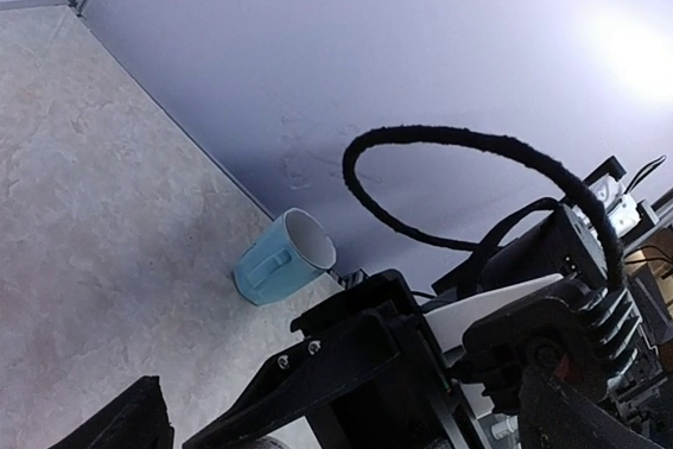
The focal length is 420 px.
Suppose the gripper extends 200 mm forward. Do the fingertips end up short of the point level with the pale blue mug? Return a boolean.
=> True
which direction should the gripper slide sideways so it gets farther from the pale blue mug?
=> Right.
